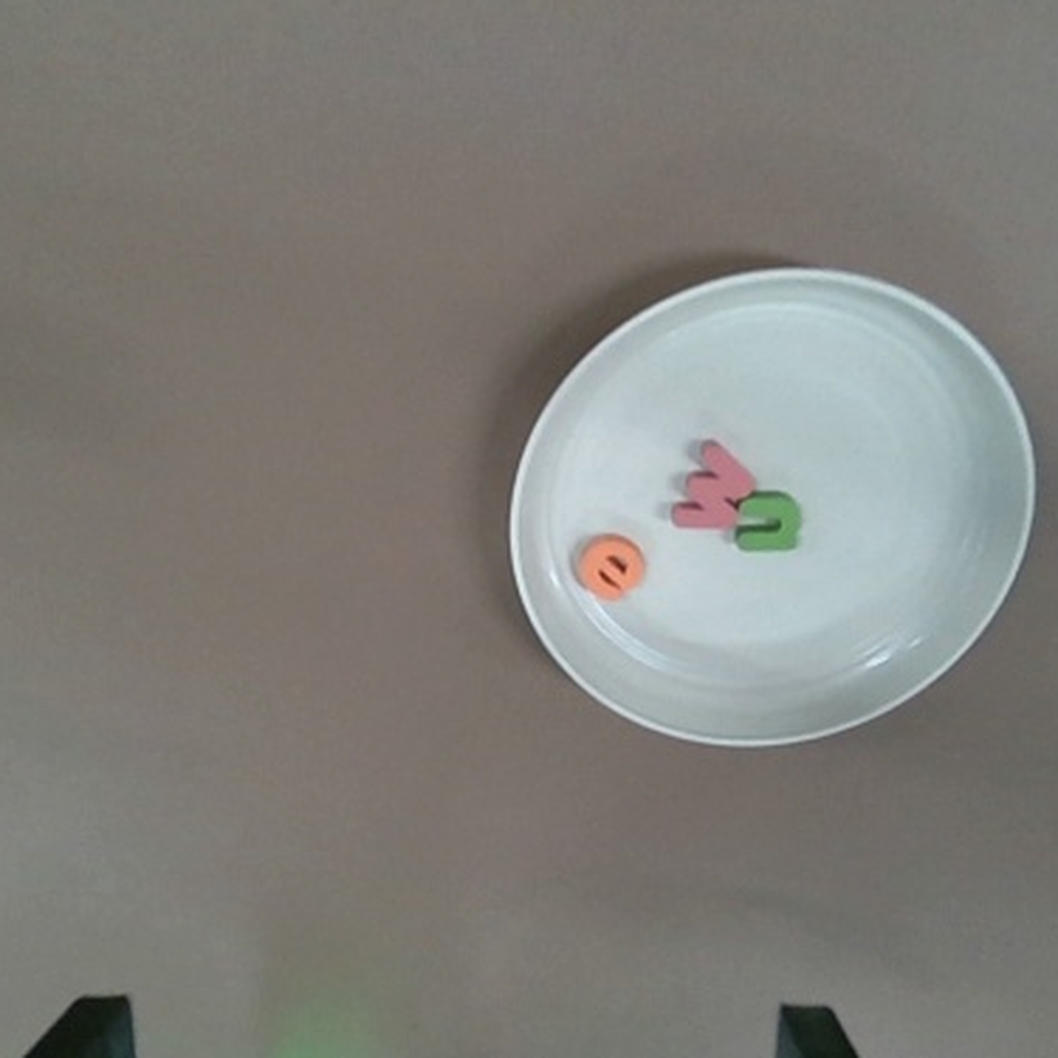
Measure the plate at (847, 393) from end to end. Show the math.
True span ≈ 19.7 cm
Endpoints: (512, 507), (1031, 507)
Span in pixels = 1031 − 512 = 519 px
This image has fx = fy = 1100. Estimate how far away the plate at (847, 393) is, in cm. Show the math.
Depth = focal length × true span / span in pixels = 1100 × 19.7 / 519 = 41.8 cm
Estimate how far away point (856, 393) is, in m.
0.407
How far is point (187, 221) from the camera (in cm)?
38.8
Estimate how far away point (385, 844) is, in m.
0.531
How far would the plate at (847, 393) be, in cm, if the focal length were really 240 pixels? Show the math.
Depth = focal length × true span / span in pixels = 240 × 19.7 / 519 = 9.1 cm
